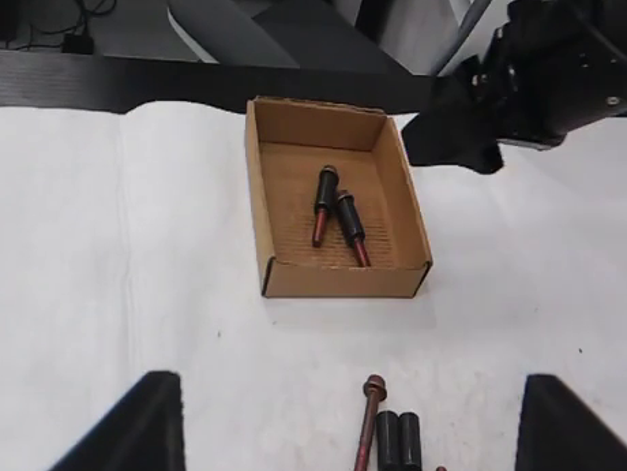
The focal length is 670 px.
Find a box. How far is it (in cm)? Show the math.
Position in the image: (284, 194)
Edge pixels: (251, 197), (416, 197)
Span in pixels = 416 - 251 = 165 px
Physical span: about 12.9 cm
Distance = focal length * physical span / span in pixels = 670 * 12.9 / 165 = 52.4 cm
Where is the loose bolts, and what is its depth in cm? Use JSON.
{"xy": [365, 434], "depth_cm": 42.5}
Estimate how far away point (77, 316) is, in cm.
44.8
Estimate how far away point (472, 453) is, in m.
0.446
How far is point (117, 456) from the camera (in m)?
0.105
